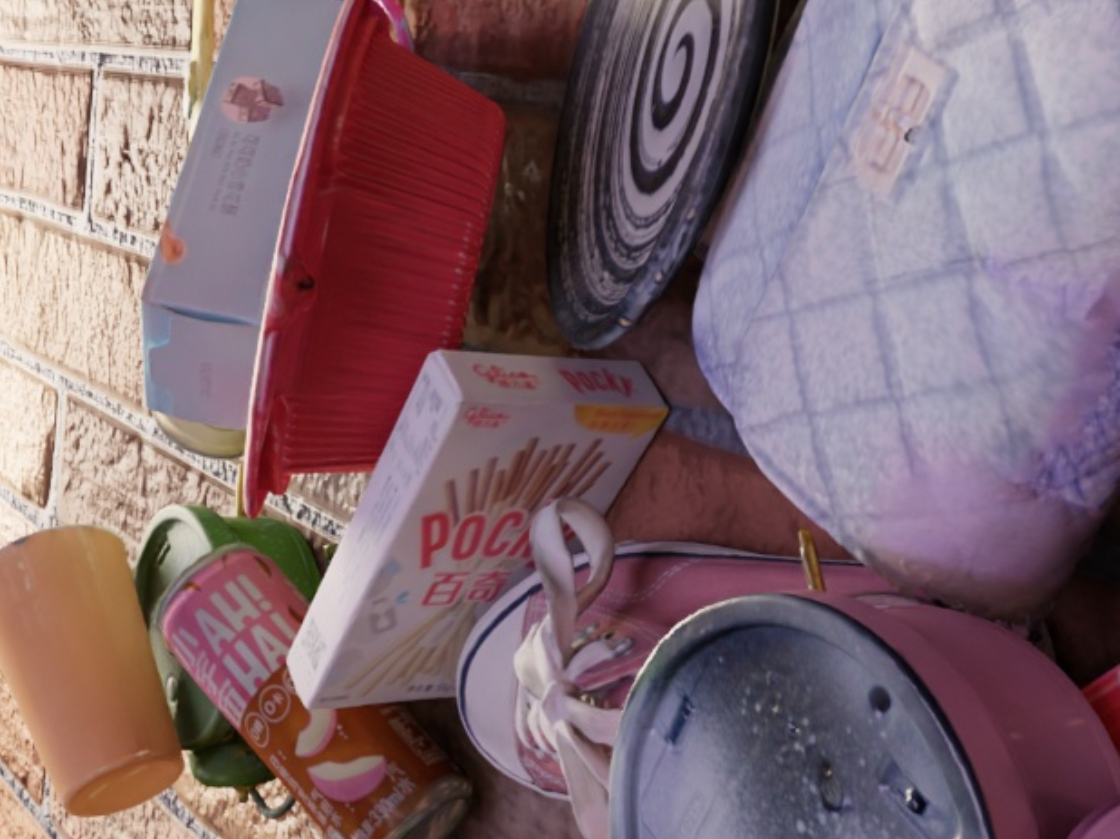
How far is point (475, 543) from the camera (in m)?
0.578
